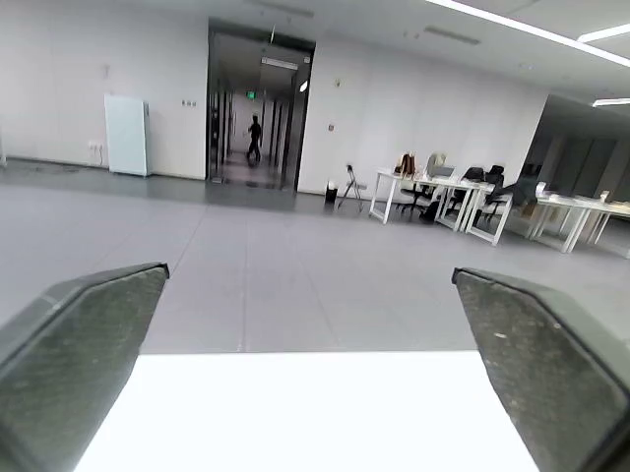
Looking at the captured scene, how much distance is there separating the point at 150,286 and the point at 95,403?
3.3 cm

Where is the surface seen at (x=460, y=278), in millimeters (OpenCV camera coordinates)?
(46, 8, 94)

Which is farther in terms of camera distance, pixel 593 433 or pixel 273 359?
pixel 273 359

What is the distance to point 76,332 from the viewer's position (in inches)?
2.43

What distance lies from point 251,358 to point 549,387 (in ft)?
1.147

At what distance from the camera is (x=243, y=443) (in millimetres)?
272

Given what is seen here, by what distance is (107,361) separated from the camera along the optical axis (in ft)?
0.241

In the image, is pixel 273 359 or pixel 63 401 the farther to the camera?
pixel 273 359

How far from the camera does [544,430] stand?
0.205ft

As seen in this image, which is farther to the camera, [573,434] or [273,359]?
[273,359]

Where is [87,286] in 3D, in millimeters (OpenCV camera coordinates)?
(-50, 7, 66)

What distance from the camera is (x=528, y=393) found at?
0.067 metres

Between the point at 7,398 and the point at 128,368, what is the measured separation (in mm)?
39

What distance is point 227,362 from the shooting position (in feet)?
1.180

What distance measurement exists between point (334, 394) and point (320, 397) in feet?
0.055

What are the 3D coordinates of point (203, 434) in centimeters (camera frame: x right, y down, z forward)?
(-10.2, 16.7, 27.6)

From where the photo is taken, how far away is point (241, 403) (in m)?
0.311

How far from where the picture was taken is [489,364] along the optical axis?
0.264ft

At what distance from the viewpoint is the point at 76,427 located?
62 mm
